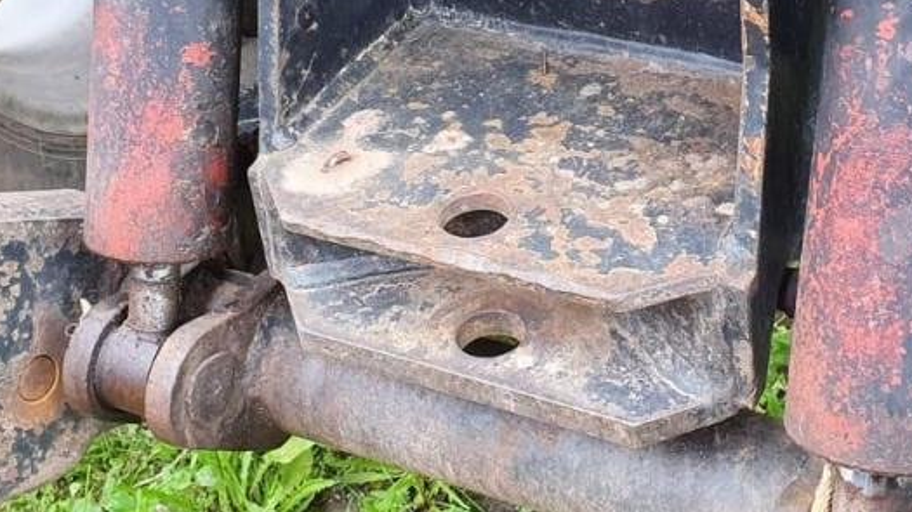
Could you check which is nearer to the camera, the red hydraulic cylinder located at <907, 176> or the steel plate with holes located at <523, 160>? Looking at the red hydraulic cylinder located at <907, 176> and the steel plate with holes located at <523, 160>, the camera sits closer to the red hydraulic cylinder.
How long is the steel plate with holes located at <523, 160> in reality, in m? A ruler laid along the steel plate with holes located at <523, 160> would read about 0.254 m.
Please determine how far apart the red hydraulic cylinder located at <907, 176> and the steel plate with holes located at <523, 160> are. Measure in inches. The vector from the red hydraulic cylinder located at <907, 176> to the steel plate with holes located at <523, 160> has a length of 10.3 in.
